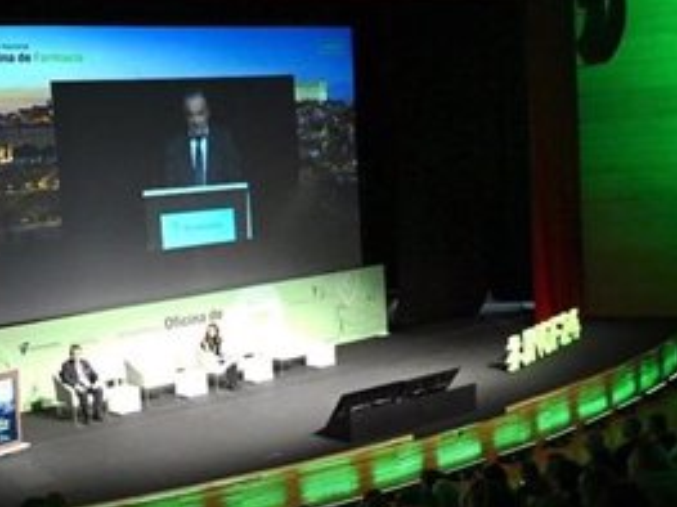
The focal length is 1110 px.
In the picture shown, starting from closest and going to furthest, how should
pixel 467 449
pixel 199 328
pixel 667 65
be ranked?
1. pixel 467 449
2. pixel 199 328
3. pixel 667 65

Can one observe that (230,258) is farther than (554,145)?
No

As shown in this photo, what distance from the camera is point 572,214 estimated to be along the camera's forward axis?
14173 millimetres

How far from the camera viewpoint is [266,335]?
1182 cm

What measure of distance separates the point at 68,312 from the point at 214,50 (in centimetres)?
309

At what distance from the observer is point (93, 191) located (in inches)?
406

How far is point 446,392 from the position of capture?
9468mm

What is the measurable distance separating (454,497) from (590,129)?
29.6 feet

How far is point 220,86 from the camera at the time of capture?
36.9 feet

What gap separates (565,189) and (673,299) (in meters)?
1.79

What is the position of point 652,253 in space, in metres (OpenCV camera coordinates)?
(3.65, 0.01, 13.88)

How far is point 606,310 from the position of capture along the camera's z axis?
46.5 feet

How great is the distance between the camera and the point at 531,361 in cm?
1165

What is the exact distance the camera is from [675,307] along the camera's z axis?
13773 millimetres

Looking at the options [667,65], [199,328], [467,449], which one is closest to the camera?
[467,449]

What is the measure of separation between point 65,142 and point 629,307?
7347 mm

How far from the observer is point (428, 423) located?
9.20 meters

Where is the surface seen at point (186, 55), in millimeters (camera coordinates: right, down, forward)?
(-1522, -1974, 10974)

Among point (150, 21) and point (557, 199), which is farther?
point (557, 199)

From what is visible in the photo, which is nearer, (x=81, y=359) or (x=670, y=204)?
(x=81, y=359)

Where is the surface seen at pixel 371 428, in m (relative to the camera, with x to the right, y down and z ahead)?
(0.24, 1.37, 8.76)

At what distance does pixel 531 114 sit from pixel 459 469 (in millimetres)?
5965

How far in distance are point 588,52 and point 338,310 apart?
12.4 feet
